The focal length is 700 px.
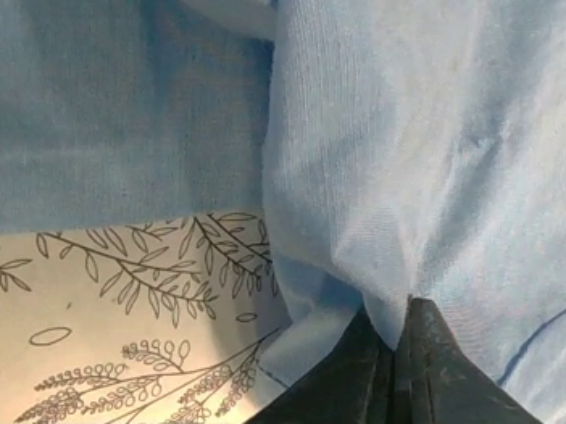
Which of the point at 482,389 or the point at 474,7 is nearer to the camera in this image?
the point at 482,389

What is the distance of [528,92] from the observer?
188 millimetres

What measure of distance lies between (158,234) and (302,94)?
0.048 m

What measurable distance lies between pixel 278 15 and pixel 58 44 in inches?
1.57

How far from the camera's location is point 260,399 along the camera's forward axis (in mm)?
196

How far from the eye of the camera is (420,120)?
0.164 m

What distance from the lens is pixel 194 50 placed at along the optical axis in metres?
0.149

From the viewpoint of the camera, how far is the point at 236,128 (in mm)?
160

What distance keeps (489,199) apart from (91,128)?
0.105 metres

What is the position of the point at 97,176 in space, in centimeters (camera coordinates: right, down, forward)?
(-3.6, -0.7, 15.0)

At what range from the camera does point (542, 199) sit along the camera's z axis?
0.203 m

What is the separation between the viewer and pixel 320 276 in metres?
0.149

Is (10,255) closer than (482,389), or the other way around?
(482,389)

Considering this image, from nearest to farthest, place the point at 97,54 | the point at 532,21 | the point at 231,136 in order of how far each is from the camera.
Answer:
the point at 97,54 < the point at 231,136 < the point at 532,21

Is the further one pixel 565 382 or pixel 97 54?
pixel 565 382

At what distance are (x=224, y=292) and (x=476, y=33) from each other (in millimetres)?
92

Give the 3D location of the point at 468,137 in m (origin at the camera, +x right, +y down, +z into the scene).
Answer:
(0.050, -0.020, 0.182)

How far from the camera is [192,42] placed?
14.9 centimetres

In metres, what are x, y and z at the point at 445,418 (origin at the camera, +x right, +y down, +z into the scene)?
(0.019, 0.024, 0.078)

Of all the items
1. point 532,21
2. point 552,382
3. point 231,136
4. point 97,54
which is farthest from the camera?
point 552,382

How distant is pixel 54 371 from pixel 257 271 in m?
0.050

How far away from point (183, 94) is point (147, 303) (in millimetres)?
49

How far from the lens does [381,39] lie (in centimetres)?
14.9
